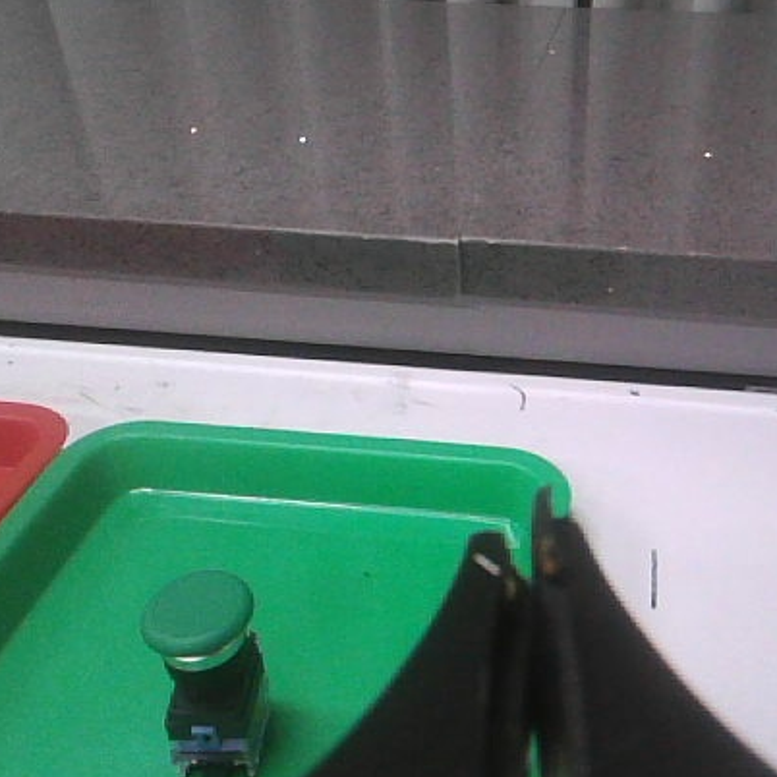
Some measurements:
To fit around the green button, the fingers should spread 3.5 cm.
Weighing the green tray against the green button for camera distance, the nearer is the green button.
